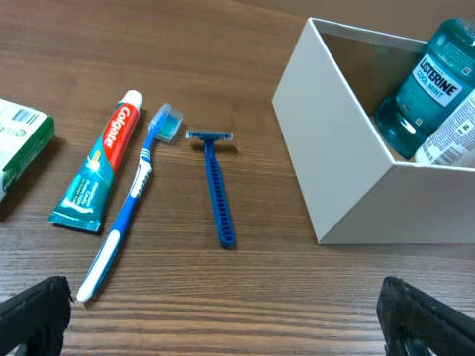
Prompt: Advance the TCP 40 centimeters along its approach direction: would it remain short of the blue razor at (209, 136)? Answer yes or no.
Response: no

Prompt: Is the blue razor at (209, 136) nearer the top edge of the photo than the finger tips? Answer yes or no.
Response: yes

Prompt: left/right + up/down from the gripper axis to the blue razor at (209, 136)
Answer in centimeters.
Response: left: 1.6 centimeters; down: 2.3 centimeters

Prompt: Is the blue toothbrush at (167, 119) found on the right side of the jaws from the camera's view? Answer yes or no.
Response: no

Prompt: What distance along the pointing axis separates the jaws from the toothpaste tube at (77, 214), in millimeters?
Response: 117 millimeters

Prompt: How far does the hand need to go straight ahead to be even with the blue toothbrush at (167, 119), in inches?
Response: 8.7 inches

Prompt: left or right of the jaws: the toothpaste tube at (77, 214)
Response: left

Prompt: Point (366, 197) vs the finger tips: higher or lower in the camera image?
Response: higher

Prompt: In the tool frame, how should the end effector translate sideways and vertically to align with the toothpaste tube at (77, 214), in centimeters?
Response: left: 10.2 centimeters; down: 4.7 centimeters

